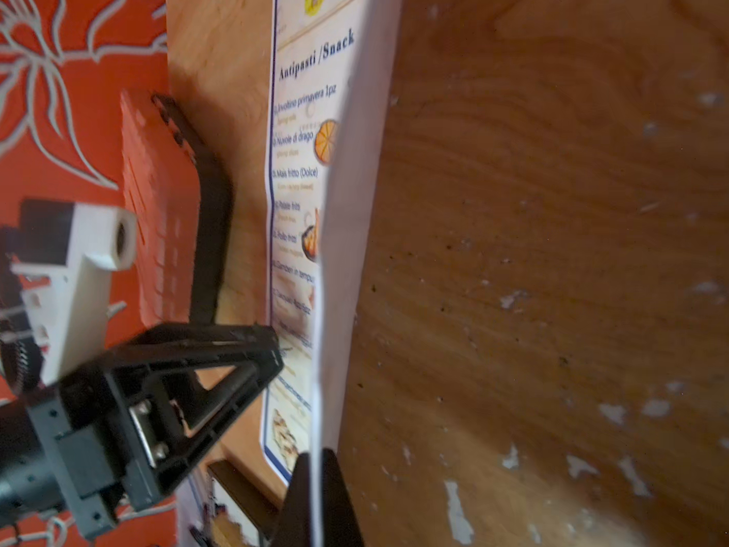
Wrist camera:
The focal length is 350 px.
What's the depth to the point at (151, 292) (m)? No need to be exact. I'd estimate 0.29 m.
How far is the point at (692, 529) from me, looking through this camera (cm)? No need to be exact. It's 8 cm away.
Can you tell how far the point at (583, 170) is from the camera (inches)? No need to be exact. It's 4 in away.
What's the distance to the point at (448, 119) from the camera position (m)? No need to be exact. About 0.12 m.
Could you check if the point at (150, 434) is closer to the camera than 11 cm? Nope
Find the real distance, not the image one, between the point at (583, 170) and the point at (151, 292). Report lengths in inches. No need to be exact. Straight line: 13 in.
